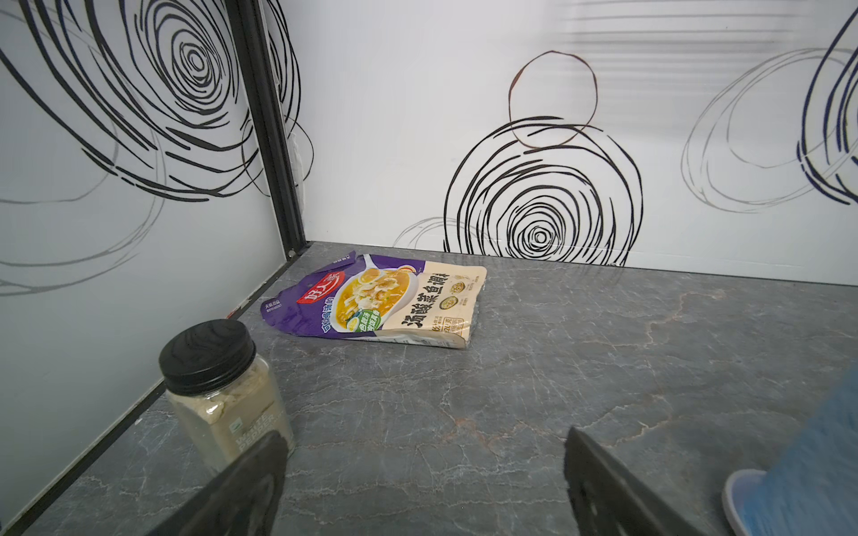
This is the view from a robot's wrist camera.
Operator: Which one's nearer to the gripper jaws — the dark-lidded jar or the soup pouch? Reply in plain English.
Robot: Closer one's the dark-lidded jar.
